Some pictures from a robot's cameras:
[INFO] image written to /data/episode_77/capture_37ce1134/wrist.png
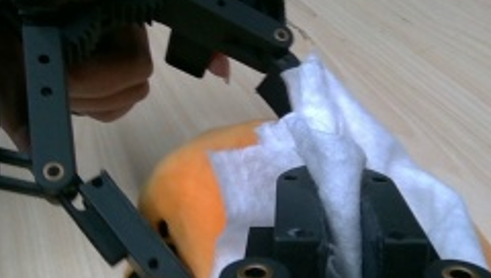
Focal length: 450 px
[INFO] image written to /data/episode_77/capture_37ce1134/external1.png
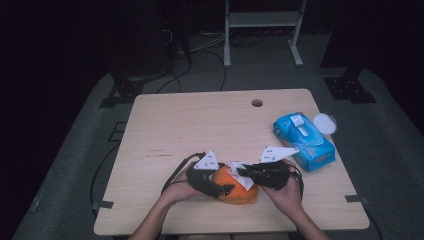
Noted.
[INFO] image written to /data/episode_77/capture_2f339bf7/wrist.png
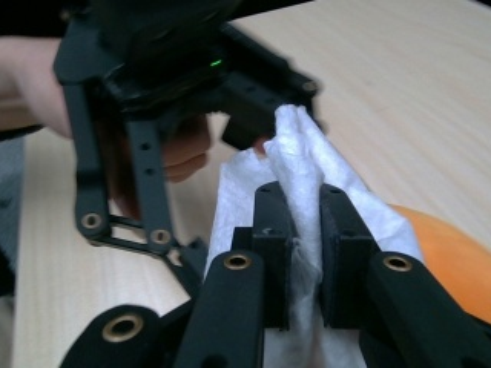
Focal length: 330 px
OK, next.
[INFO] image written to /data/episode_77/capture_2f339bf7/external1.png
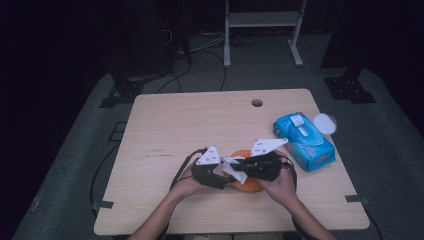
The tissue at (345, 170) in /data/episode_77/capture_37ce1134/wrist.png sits 95 mm from the camera.
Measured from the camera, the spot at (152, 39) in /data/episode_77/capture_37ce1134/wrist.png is 406 mm away.
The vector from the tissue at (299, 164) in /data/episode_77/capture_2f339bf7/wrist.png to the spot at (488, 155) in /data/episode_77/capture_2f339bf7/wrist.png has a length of 251 mm.
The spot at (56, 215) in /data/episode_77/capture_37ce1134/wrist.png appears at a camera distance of 270 mm.
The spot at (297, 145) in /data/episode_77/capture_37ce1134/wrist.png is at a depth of 114 mm.
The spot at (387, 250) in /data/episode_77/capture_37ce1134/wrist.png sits 70 mm from the camera.
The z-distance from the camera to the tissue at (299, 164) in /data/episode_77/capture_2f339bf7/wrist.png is 99 mm.
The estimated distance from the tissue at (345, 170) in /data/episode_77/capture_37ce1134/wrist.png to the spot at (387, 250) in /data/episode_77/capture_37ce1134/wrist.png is 28 mm.
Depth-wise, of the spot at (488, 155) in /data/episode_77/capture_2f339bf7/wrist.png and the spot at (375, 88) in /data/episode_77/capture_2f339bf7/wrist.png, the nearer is the spot at (488, 155) in /data/episode_77/capture_2f339bf7/wrist.png.
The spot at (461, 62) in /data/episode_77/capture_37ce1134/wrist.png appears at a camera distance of 319 mm.
